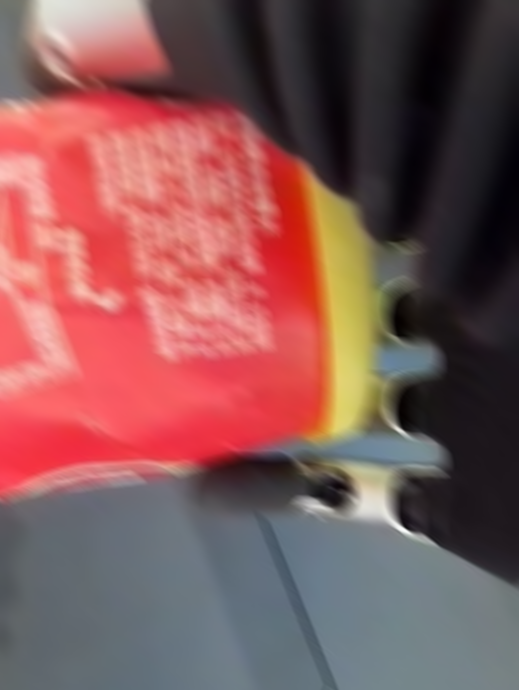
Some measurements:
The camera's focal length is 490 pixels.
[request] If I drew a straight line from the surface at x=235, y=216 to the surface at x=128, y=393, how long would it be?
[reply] Roughly 34 millimetres
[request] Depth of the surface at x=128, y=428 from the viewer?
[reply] Roughly 86 millimetres
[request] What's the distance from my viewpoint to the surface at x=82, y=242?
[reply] Roughly 79 millimetres
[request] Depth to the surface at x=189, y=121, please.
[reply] Roughly 82 millimetres
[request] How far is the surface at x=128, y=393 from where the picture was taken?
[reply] Roughly 83 millimetres
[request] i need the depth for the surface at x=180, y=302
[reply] Roughly 82 millimetres
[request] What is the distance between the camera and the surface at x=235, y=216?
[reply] Roughly 81 millimetres
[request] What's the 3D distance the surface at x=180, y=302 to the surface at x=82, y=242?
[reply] Roughly 17 millimetres
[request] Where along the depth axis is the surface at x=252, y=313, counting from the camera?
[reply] Roughly 82 millimetres
